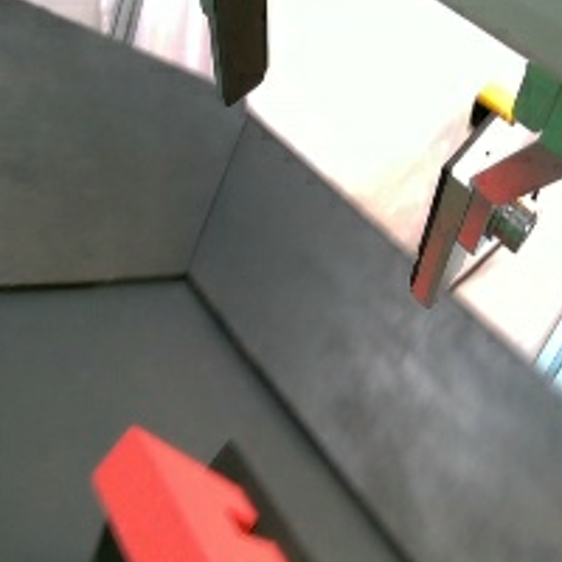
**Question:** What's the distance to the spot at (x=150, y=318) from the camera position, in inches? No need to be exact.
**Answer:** 19in.

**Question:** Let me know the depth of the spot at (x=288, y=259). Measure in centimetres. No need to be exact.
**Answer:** 54cm.

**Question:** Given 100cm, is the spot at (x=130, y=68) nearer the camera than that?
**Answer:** Yes.

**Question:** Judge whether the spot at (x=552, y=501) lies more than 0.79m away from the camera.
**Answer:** No.

